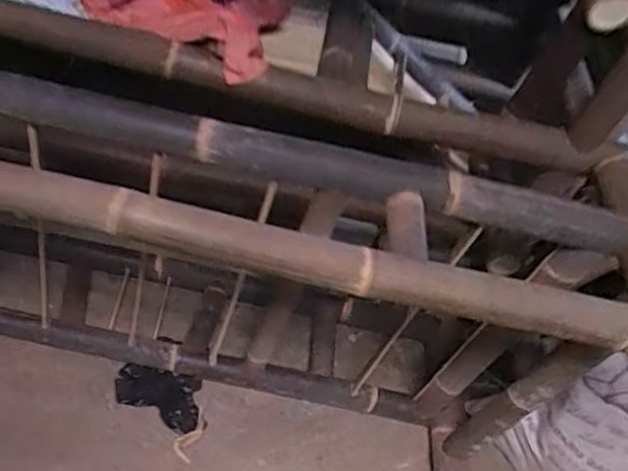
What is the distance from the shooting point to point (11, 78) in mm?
978

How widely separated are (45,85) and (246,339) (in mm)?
881

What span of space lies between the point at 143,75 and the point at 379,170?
51.7cm

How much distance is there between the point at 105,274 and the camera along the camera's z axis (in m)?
1.633

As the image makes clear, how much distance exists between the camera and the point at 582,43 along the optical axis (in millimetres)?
1349

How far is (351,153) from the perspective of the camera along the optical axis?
3.674 ft

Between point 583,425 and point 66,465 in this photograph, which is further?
point 583,425

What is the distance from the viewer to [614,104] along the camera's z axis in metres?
1.379

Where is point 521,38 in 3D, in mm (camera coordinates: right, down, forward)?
(517, -507, 1931)

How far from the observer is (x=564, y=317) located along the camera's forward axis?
39.32 inches

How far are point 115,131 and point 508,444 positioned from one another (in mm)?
1233

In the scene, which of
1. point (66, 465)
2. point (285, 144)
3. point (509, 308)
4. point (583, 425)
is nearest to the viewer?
point (509, 308)

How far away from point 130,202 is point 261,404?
83.1cm

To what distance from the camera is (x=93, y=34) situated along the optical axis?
125.4cm

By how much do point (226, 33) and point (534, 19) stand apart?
0.958 metres

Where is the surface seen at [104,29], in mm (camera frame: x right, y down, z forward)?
(-434, -420, 1270)

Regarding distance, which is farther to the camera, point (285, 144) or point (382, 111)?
point (382, 111)

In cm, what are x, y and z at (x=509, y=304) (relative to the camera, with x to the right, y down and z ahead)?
(26.9, 10.7, 98.6)

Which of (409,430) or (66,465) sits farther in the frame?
(409,430)

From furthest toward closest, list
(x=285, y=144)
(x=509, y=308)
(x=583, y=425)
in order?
1. (x=583, y=425)
2. (x=285, y=144)
3. (x=509, y=308)

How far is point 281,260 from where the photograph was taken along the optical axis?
93.0 cm

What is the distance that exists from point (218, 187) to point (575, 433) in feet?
3.240

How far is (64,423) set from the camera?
133.9cm
